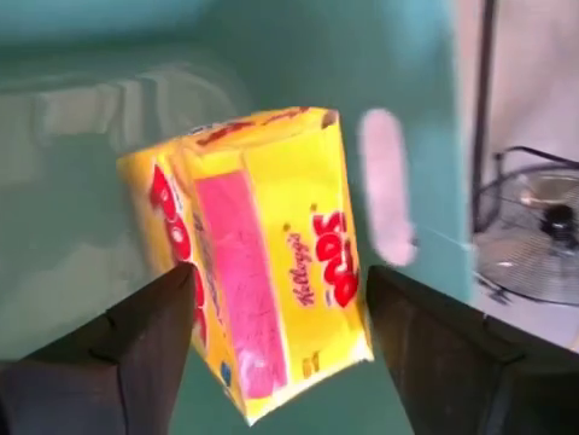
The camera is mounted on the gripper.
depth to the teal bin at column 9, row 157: 16.2 centimetres
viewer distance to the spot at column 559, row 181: 140.3 centimetres
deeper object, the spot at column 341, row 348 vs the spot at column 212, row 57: the spot at column 212, row 57
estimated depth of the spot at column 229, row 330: 9.0 centimetres
